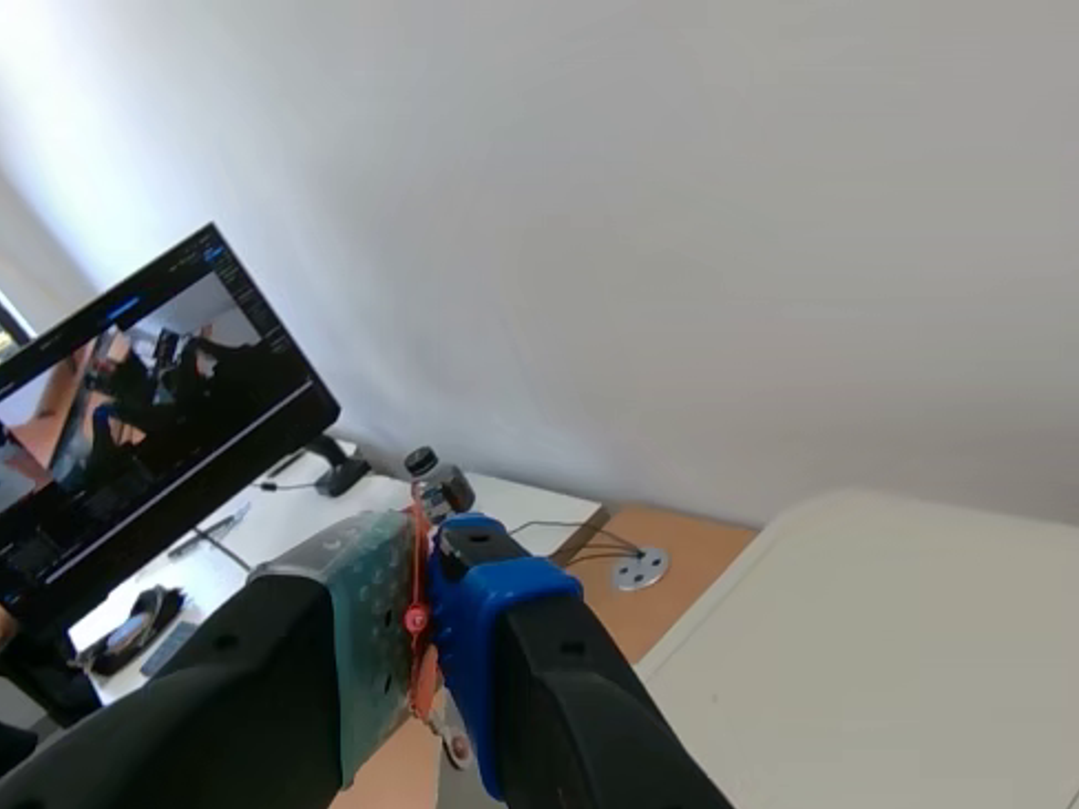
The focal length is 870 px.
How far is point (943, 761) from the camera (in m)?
0.44
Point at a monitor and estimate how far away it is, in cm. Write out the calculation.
Position in the image: (49, 476)
Endpoints: (33, 341), (172, 543)
Size in pixels = √((172 - 33)² + (543 - 341)²) = 245 px
Actual size ≈ 36.3 cm
Distance from the camera = focal length · actual size / size in pixels = 870 · 36.3 / 245 = 128.9 cm
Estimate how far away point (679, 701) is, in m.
0.56
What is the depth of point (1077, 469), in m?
0.65
